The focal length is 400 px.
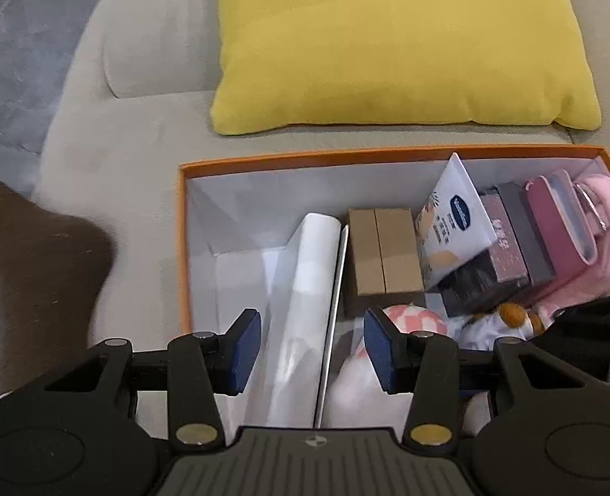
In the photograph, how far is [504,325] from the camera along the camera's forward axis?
24.2cm

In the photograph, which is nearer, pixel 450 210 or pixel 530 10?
pixel 450 210

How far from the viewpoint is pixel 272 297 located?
0.301 metres

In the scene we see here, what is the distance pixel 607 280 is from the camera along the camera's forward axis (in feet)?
0.698

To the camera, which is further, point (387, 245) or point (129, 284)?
point (129, 284)

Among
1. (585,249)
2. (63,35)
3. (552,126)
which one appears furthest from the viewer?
(63,35)

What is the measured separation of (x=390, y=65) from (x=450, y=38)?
0.249 ft

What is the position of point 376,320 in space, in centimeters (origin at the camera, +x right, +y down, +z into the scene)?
(2.4, 2.4, 13.3)

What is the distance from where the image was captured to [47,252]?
0.936 feet

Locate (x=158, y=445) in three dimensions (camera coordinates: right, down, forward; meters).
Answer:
(-0.026, 0.035, 0.062)

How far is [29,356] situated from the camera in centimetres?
24.0

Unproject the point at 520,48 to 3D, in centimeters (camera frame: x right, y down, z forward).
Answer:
(23.6, -21.8, 36.1)

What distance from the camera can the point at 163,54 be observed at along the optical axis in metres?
0.448

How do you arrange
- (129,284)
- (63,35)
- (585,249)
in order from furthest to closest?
(63,35) → (129,284) → (585,249)

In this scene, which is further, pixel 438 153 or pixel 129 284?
pixel 129 284

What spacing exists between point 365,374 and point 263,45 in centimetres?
30.9

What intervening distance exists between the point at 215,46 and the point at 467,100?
0.299 meters

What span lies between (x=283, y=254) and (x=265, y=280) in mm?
25

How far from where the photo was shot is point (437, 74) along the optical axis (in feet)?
1.209

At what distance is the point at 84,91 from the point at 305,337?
43.4 centimetres

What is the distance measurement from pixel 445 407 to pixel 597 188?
0.238m

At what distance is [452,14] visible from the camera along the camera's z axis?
14.06 inches

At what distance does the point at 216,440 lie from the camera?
0.209 feet
